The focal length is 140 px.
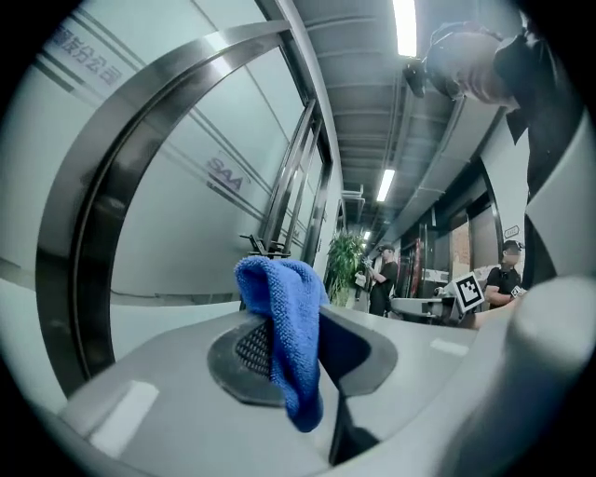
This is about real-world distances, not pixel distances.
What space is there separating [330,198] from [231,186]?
1.786m

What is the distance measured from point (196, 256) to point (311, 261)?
4.071 feet

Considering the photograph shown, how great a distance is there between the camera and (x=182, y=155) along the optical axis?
0.331 metres

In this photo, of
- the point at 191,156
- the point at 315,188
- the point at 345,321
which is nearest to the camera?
the point at 345,321

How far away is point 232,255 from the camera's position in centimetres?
61.3

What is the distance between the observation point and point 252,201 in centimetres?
68.8

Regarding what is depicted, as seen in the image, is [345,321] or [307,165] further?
[307,165]

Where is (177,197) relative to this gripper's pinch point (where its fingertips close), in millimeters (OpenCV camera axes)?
(-384, -179, 244)

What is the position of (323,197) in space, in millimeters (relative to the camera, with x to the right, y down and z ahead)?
(331, -506, 1714)

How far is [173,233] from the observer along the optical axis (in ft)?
1.183

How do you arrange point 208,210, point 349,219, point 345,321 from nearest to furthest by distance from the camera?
point 345,321
point 208,210
point 349,219

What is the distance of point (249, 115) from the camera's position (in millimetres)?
526

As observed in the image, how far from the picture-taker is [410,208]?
2.906 meters

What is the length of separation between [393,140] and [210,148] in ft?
8.760

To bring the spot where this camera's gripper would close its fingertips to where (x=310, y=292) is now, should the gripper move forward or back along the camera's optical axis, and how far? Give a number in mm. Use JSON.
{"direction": "back", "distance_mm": 26}

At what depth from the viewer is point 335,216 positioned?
8.774 feet

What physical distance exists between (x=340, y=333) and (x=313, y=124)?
1671 mm

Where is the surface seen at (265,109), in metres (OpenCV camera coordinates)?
(-0.173, -0.706, 0.608)

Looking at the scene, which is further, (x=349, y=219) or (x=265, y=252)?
(x=349, y=219)

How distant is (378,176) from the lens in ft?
8.912

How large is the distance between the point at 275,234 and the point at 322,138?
1388 mm

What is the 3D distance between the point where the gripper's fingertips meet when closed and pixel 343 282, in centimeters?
217.4

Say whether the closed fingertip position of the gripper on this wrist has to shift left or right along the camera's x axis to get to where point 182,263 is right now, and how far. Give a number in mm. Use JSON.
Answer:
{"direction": "left", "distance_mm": 399}

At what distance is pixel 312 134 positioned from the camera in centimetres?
125.8

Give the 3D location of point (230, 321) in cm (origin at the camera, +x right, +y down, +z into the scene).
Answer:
(-4.0, 5.1, 7.3)

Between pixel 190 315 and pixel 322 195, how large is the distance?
5.598 ft
